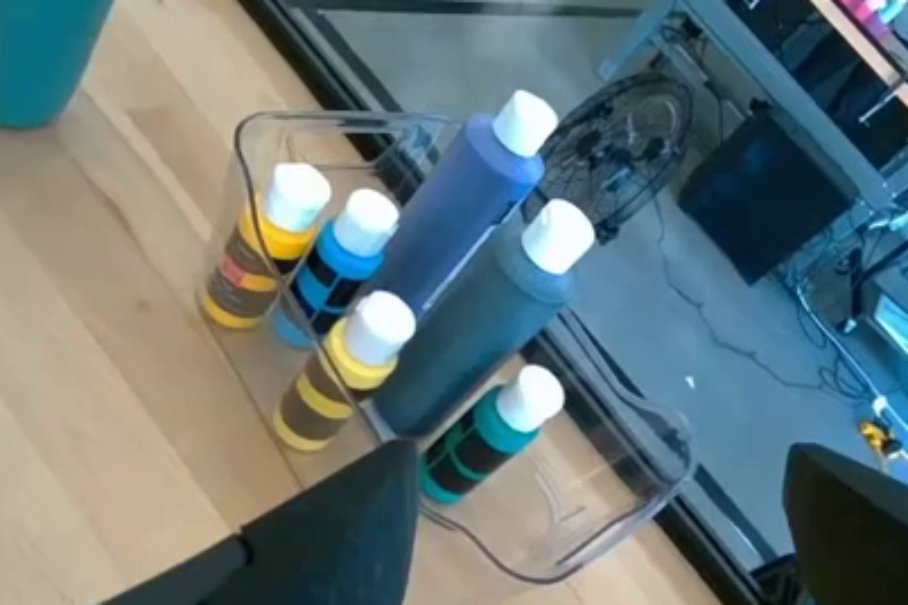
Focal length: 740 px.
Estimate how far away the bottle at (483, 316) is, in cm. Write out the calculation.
Real size: about 4.4 cm
Edges: (453, 287), (517, 350)
Size in pixels = sqrt((517 - 453)^2 + (350 - 287)^2) = 90 px
Depth = focal length * real size / size in pixels = 740 * 4.4 / 90 = 36.2 cm
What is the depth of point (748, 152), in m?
2.693
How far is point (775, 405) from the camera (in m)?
2.404
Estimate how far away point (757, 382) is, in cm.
241.1
